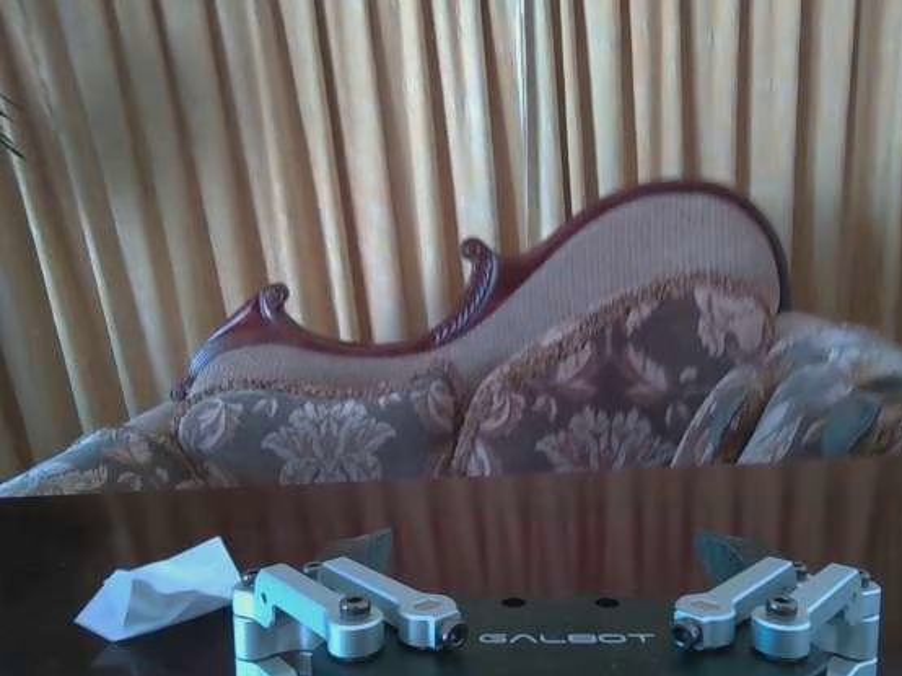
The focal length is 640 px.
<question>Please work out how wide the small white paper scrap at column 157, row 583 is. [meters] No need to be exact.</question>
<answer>0.04 meters.</answer>
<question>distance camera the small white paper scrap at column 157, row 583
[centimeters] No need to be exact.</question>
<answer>38 centimeters.</answer>
